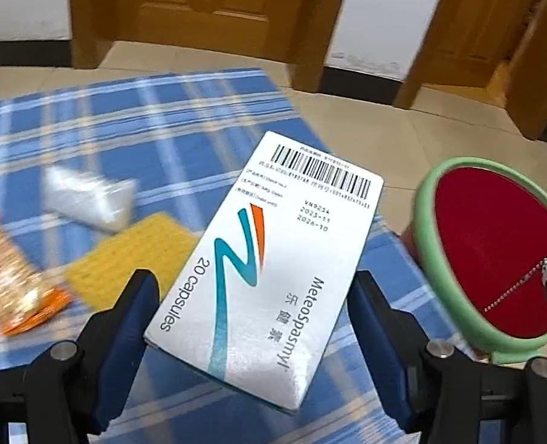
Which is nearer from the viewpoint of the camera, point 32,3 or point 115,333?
point 115,333

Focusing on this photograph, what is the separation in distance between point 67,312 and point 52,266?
3.7 centimetres

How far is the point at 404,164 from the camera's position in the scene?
1243 mm

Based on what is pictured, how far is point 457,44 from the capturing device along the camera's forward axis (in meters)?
1.543

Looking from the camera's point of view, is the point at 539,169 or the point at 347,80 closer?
the point at 347,80

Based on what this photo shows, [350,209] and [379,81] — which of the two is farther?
[379,81]

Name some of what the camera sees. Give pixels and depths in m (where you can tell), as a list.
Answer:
- clear crumpled plastic bag (89, 196)
- barcode (321, 172): 0.125 m
- yellow foam fruit net (132, 258)
- orange crinkly snack packet (3, 274): 0.182 m

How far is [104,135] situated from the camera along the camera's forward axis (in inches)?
11.64

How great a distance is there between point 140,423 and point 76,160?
20.9 cm

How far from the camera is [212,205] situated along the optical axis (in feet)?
0.908

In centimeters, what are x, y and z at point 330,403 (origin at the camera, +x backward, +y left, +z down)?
(-20.3, -3.5, 11.0)

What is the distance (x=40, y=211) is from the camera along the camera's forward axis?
0.773ft

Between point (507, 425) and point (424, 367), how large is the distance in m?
0.026

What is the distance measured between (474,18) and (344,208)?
1.898 meters

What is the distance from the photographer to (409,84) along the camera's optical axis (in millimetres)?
1383

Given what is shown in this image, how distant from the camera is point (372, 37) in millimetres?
1216

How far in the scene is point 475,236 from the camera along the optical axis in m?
0.352

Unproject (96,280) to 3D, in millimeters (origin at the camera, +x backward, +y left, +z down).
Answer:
(-206, 106, 38)
